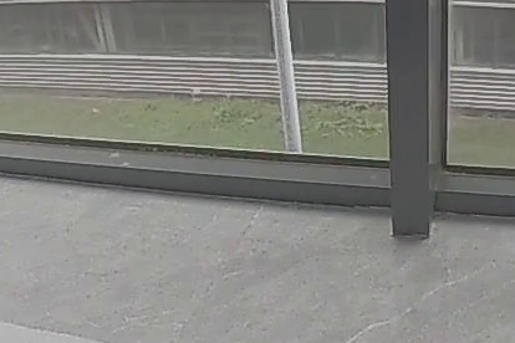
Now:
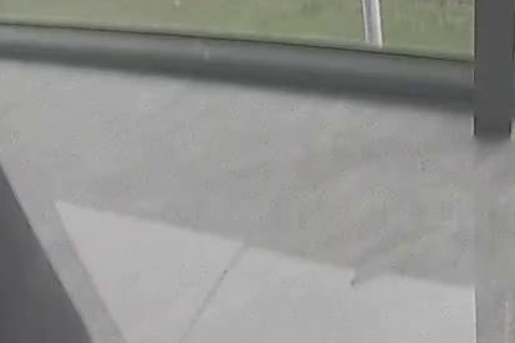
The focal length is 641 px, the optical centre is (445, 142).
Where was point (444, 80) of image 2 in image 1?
[362, 183]
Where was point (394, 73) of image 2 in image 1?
[313, 179]
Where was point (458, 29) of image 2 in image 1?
[375, 133]
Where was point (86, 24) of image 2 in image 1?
[6, 128]
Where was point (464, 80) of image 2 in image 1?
[381, 182]
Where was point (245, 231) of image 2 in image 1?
[168, 338]
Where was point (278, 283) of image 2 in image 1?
out of view
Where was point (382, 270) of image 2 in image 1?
out of view
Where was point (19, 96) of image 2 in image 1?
out of view
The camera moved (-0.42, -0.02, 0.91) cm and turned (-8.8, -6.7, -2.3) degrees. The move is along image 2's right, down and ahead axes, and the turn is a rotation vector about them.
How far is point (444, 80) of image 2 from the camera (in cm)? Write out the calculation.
In image 1: (362, 183)
Lens distortion: small
Corrected for the turn = (362, 183) rotated by (8.8, 6.7, 2.3) degrees = (438, 82)
Disparity in x = 438 - 444 = -6 px, too small to triangulate
Estimated depth ≈ 48.6 cm
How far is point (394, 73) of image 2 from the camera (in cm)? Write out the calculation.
In image 1: (313, 179)
Lens distortion: small
Corrected for the turn = (313, 179) rotated by (8.8, 6.7, 2.3) degrees = (390, 77)
Disparity in x = 390 - 394 = -4 px, too small to triangulate
Estimated depth ≈ 49.4 cm
